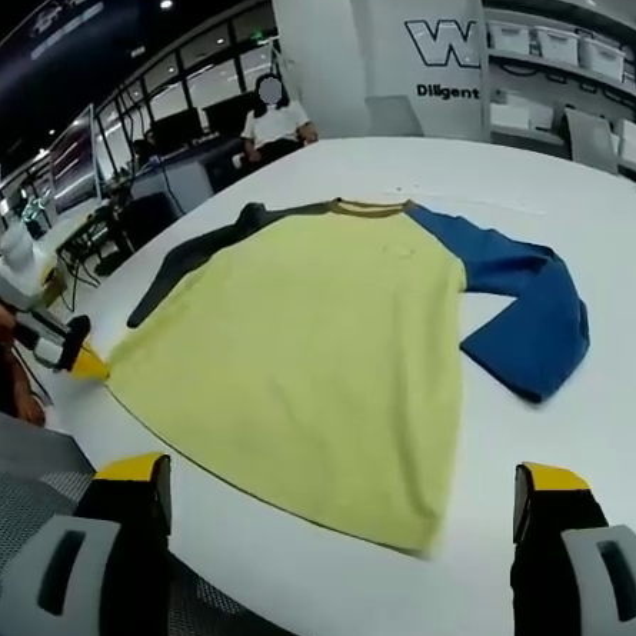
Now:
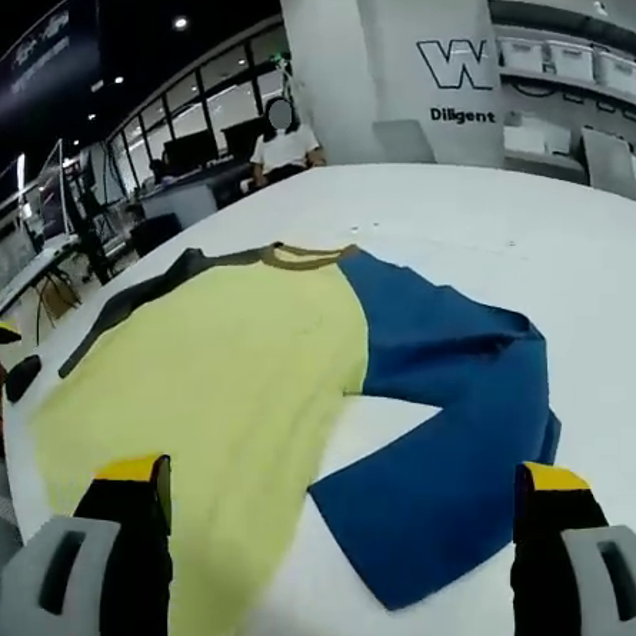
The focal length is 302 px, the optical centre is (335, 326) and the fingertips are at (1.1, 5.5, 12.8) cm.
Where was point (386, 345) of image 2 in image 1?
[472, 261]
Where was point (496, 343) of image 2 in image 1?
[537, 262]
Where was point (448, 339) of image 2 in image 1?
[508, 257]
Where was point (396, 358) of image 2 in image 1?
[481, 268]
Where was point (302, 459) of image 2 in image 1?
[452, 328]
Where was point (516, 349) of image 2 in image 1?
[550, 266]
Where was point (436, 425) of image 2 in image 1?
[519, 305]
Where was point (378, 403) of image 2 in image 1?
[477, 296]
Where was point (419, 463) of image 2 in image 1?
[519, 324]
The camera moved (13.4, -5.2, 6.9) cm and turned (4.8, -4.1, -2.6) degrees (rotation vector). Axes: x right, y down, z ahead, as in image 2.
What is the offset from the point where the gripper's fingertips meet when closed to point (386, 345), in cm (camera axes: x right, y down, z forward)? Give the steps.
Match in image 1: (472, 261)
Lens distortion: too large to triangulate
Estimated depth ≈ 22.4 cm
Right of the camera = (x - centre x) * depth / focal length = (386 - 335) * 22.4 / 302 = 3.8 cm
Down from the camera = (y - centre y) * depth / focal length = (345 - 326) * 22.4 / 302 = 1.4 cm
Offset = (right, down, depth) - fingertips = (3.8, 1.4, 22.4) - (1.1, 5.5, 12.8) = (2.7, -4.1, 9.6) cm
Would the fingertips close on that exact spot? no
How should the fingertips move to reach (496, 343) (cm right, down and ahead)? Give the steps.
Match in image 1: (537, 262)
Lens distortion: too large to triangulate
Estimated depth ≈ 19.9 cm
Right of the camera ≈ 11.8 cm
Down from the camera ≈ 1.3 cm
Offset = (right, down, depth) - fingertips = (11.8, 1.3, 19.9) - (1.1, 5.5, 12.8) = (10.7, -4.2, 7.1) cm
Would the fingertips close on that exact spot? no
